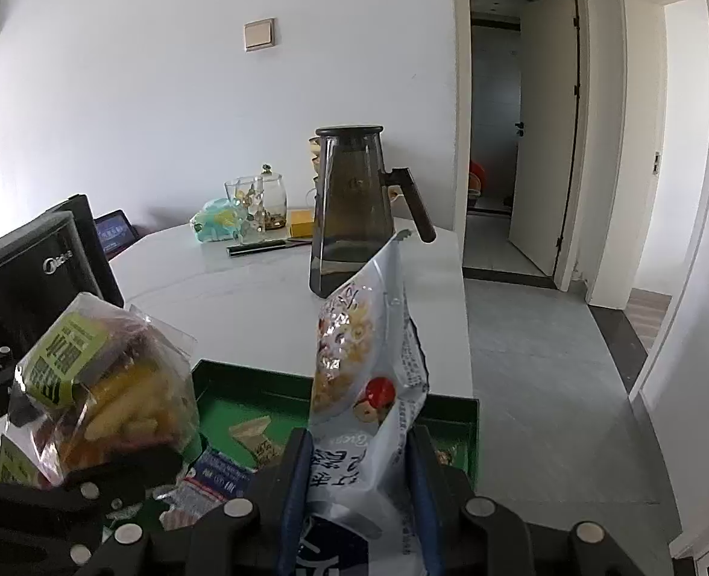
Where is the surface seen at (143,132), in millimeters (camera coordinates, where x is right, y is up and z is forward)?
(-662, 520, 968)

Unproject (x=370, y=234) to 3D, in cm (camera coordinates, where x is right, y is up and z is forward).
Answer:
(2.2, 7.6, 51.5)

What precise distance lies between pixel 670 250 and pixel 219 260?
2558 millimetres

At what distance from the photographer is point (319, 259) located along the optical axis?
52.8 centimetres

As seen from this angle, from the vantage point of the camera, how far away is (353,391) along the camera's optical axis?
114 millimetres

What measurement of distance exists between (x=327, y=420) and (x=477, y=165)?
367.6 centimetres

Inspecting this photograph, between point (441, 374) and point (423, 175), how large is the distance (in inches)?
23.82

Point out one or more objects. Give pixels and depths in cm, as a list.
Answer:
- white table [224,300]: 56.3 cm
- pale blue snack pouch [369,396]: 11.2 cm

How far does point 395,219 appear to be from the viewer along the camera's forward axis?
2.812 ft

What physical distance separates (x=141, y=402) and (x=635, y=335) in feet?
7.54

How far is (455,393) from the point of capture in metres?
0.37

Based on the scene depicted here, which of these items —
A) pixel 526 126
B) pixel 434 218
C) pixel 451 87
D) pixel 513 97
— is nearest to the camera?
pixel 451 87

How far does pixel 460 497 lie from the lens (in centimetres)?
7.3

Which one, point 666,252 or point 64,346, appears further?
point 666,252

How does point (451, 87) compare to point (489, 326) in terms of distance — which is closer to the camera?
point (451, 87)

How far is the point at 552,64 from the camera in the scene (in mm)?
1845

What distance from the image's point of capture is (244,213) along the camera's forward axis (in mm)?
752

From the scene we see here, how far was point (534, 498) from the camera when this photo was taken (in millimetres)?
942
